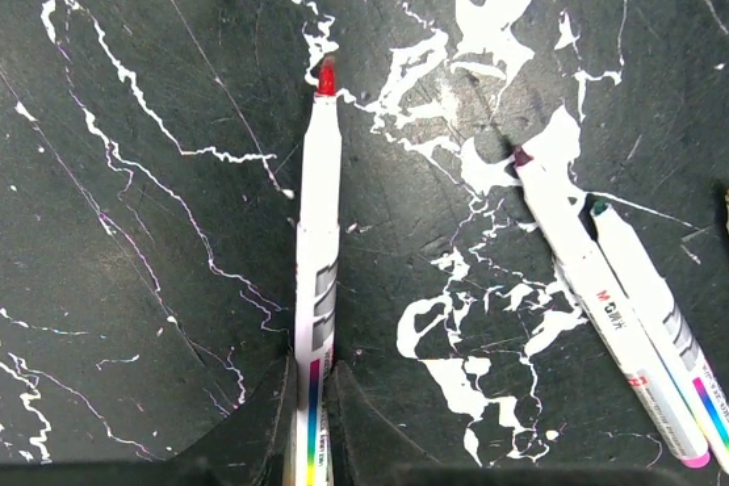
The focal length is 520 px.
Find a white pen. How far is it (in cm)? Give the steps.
Pixel: (581, 262)
Edges: (590, 318), (626, 297)
Size in the image = √((626 - 590)² + (318 - 297)²) = 42 px
True size ≈ 1.0 cm
Depth = focal length · true size / size in the image = 520 · 1.0 / 42 = 12.4 cm
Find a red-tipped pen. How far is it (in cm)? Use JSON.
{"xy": [326, 88], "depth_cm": 10.7}
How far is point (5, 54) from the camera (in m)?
0.103
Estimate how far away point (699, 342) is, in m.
0.152
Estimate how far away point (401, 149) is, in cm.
11.7
